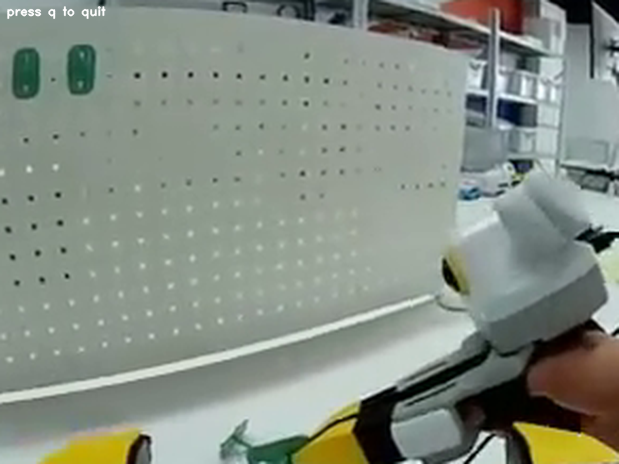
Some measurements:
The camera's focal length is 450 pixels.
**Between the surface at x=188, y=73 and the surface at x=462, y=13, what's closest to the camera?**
the surface at x=188, y=73

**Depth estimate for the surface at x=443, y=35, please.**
372.6 centimeters

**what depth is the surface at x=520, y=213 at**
18.1 centimeters

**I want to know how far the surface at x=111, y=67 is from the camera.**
35.4 centimeters

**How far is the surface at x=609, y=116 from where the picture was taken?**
428.8 centimeters

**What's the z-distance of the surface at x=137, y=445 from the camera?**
9.6 centimeters

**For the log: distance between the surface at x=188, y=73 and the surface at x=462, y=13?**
438.9 centimeters

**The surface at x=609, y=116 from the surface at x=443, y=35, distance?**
239.1 centimeters

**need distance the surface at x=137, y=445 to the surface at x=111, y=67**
35.2 centimeters

